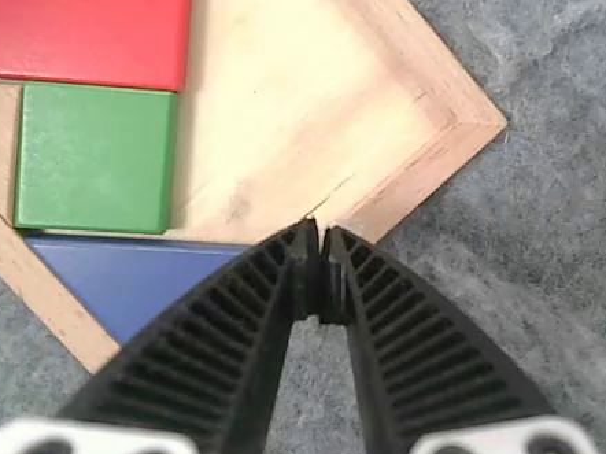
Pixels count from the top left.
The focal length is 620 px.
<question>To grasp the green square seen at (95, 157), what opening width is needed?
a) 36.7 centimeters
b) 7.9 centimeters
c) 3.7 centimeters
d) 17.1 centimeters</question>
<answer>c</answer>
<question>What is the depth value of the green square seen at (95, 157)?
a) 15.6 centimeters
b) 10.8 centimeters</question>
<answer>a</answer>
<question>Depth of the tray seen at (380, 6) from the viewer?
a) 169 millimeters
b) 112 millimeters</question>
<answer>a</answer>
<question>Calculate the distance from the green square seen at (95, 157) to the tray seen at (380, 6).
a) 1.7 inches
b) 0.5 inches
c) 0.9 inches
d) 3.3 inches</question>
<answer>d</answer>
